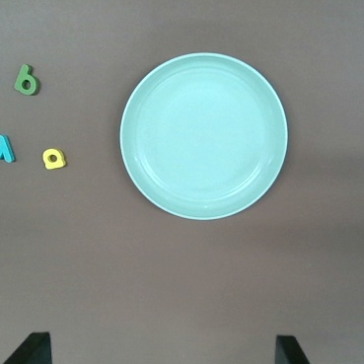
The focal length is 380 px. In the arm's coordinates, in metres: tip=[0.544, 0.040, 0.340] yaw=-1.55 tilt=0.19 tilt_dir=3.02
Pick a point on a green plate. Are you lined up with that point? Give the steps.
Green plate: pixel (202, 137)
Where the gripper would land: (187, 171)
Gap right in the picture ≈ 0.020 m
Gap up in the picture ≈ 0.044 m
Picture right, in the arm's axes = (cos(yaw), sin(yaw)) = (cos(-1.55), sin(-1.55)) = (0.021, -1.000)
Picture up, in the arm's axes = (-sin(yaw), cos(yaw)) = (1.000, 0.021)
Move = gap right * picture right + gap up * picture up = 0.020 * (0.021, -1.000) + 0.044 * (1.000, 0.021) = (0.044, -0.019) m
New position = tip + move = (0.544, 0.040) + (0.044, -0.019) = (0.588, 0.021) m
Distance to move = sqrt(0.044^2 + (-0.019)^2) = 0.048 m
Lined up (within 0.02 m)? 0.048 >= 0.02, so no
